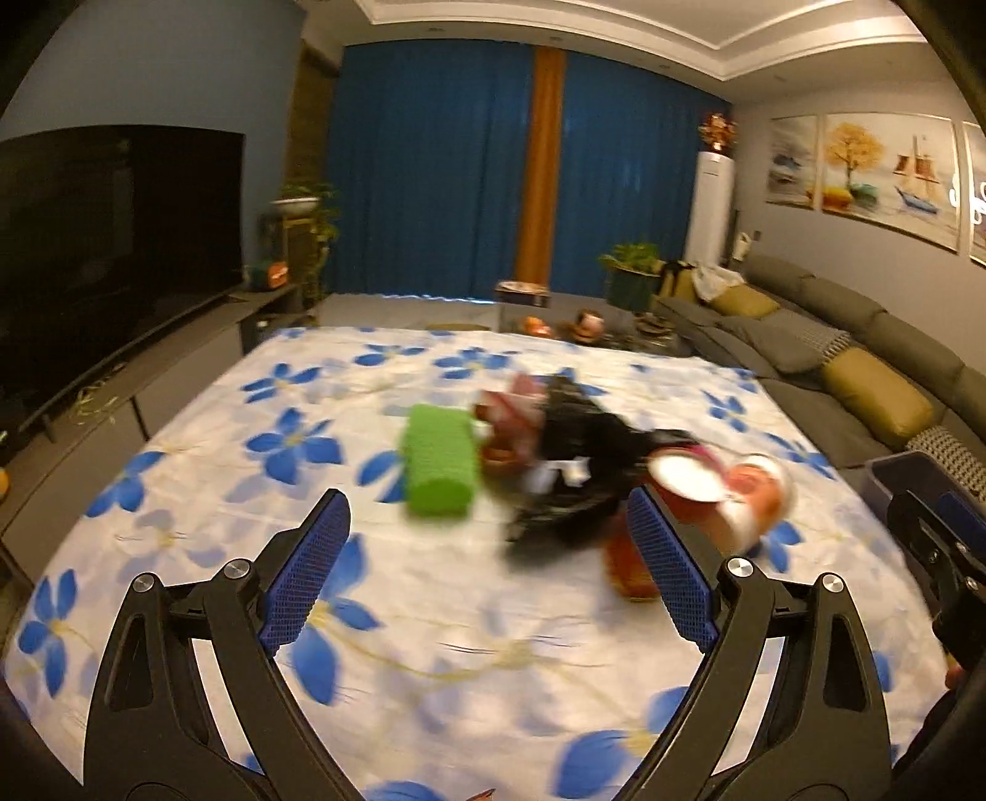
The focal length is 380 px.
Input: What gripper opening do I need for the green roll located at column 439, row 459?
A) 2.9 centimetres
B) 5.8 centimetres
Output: B
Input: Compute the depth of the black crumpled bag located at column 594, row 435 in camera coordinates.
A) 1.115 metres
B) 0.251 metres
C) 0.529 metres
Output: B
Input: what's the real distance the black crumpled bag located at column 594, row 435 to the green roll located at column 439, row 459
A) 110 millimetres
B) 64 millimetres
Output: A
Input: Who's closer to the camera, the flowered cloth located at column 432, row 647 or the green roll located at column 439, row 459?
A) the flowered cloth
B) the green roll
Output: A
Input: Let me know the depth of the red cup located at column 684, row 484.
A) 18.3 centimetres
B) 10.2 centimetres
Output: A
